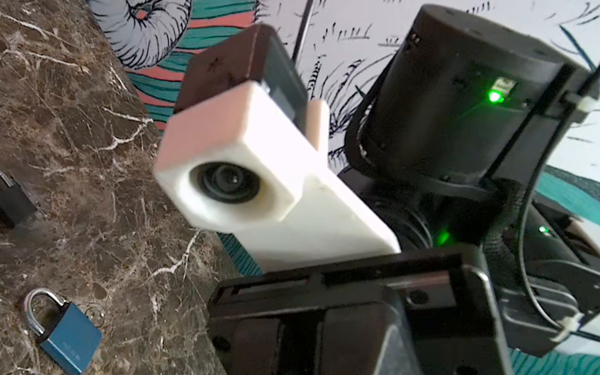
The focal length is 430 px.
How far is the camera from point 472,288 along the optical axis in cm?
14.8

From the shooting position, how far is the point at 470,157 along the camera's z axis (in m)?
0.197

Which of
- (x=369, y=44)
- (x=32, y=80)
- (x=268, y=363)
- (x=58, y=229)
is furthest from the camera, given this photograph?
(x=369, y=44)

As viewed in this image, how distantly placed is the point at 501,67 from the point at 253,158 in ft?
0.385

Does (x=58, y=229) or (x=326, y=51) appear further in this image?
(x=326, y=51)

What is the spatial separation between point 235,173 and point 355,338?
5.9 cm

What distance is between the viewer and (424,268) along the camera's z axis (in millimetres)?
154

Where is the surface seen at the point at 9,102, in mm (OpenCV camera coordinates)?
(-288, -80, 385)

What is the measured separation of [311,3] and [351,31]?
0.222ft

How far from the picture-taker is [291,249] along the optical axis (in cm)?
15.9

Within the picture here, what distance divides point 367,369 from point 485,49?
4.69 inches

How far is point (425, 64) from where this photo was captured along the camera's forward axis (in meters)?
0.191

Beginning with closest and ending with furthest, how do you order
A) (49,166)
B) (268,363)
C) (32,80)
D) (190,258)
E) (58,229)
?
1. (268,363)
2. (58,229)
3. (49,166)
4. (32,80)
5. (190,258)

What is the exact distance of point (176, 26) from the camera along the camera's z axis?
0.701 meters

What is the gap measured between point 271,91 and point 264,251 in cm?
6.3

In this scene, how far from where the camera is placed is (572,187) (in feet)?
2.126

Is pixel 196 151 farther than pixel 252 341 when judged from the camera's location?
No

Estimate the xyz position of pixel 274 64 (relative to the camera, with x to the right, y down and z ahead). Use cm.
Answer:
(-0.8, -3.1, 12.3)

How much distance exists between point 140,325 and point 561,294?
13.23 inches

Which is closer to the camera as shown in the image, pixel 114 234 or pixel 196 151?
pixel 196 151

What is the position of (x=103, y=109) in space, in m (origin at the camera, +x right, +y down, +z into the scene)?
(-0.259, -0.097, 0.537)

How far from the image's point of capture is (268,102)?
114mm

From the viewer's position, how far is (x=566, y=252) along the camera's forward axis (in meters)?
0.260
